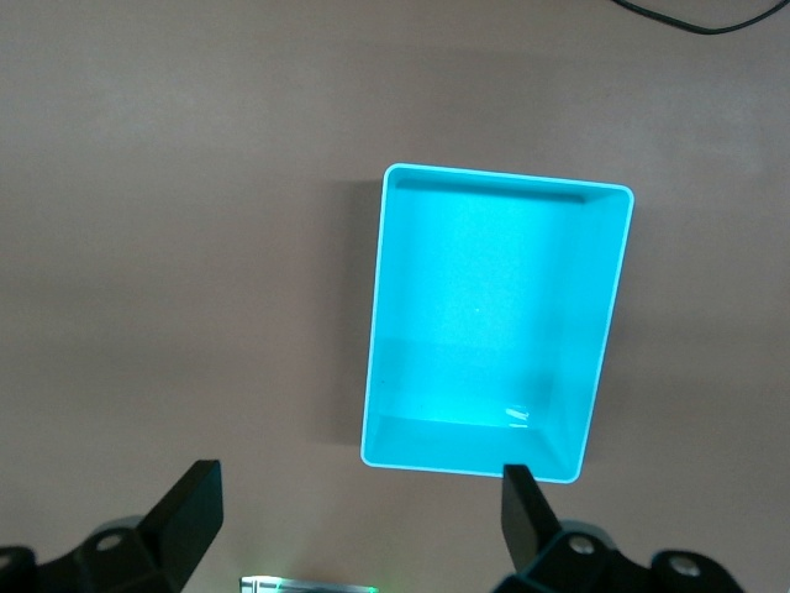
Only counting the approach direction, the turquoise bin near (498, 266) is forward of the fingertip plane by 38.5 centimeters.
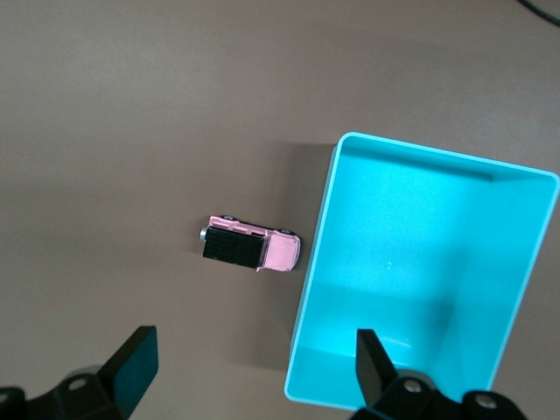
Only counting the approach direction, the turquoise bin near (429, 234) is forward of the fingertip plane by 25.0 centimeters.
